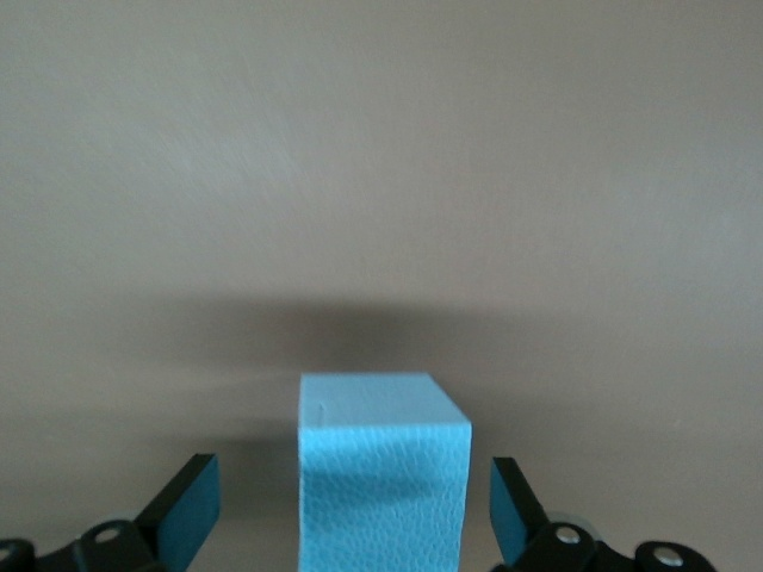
Input: Do you know how far the fingertips are from the blue block at pixel [385, 441], in meters? Digits only.
Output: 0.029
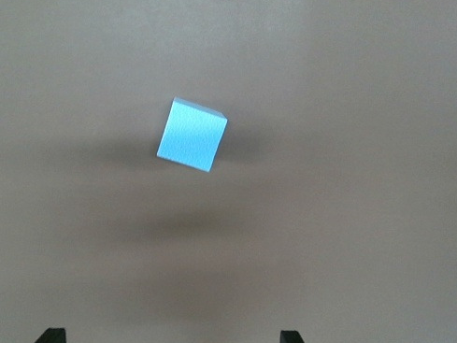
Input: Do you know how far the fingertips are from the blue block at pixel [195, 128], in meters? Digits only.
Output: 0.265
